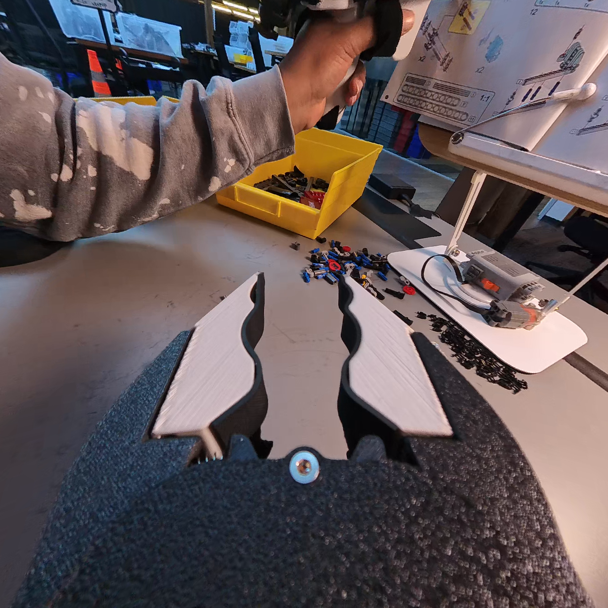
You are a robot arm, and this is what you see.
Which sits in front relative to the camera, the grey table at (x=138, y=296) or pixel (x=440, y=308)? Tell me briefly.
Closer: the grey table at (x=138, y=296)
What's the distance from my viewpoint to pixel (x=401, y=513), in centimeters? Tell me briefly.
The camera is 4.5 centimetres from pixel (x=401, y=513).
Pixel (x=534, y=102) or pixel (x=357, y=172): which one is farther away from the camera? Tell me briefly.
Pixel (x=357, y=172).
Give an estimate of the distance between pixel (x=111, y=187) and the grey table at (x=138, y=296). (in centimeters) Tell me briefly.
That's roughly 10.4 centimetres.
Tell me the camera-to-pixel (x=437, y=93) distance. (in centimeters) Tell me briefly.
Its depth is about 27.2 centimetres.
